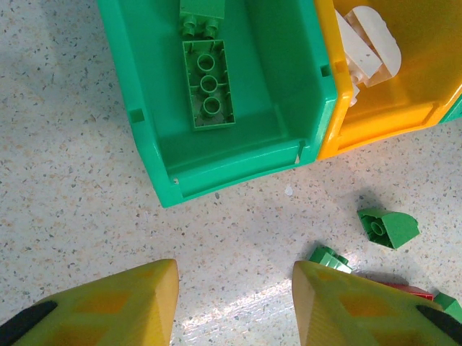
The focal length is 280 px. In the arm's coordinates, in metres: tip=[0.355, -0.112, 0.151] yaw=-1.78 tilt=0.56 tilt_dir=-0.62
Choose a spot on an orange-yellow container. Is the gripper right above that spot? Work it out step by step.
Orange-yellow container: pixel (434, 71)
Spot straight below the gripper: (194, 220)
Error right in the image ~ 0.188 m
Error up in the image ~ 0.122 m
Image right, in the arm's axes = (cos(yaw), sin(yaw)) = (cos(-1.78), sin(-1.78)) = (-0.208, -0.978)
Image up, in the arm's axes = (-sin(yaw), cos(yaw)) = (0.978, -0.208)
Move = error right * image right + error up * image up = 0.188 * (-0.208, -0.978) + 0.122 * (0.978, -0.208) = (0.080, -0.209) m
New position = tip + move = (0.355, -0.112) + (0.080, -0.209) = (0.435, -0.321) m
Length of the move = sqrt(0.080**2 + (-0.209)**2) = 0.224 m
Lined up (within 0.02 m)? 0.224 >= 0.02, so no
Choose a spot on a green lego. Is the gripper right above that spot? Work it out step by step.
Green lego: pixel (388, 228)
Spot straight below the gripper: (194, 220)
Error right in the image ~ 0.158 m
Error up in the image ~ -0.007 m
Image right, in the arm's axes = (cos(yaw), sin(yaw)) = (cos(-1.78), sin(-1.78)) = (-0.208, -0.978)
Image up, in the arm's axes = (-sin(yaw), cos(yaw)) = (0.978, -0.208)
Move = error right * image right + error up * image up = 0.158 * (-0.208, -0.978) + (-0.007) * (0.978, -0.208) = (-0.040, -0.153) m
New position = tip + move = (0.355, -0.112) + (-0.040, -0.153) = (0.315, -0.265) m
Length of the move = sqrt((-0.040)**2 + (-0.153)**2) = 0.158 m
Lined up (within 0.02 m)? 0.158 >= 0.02, so no
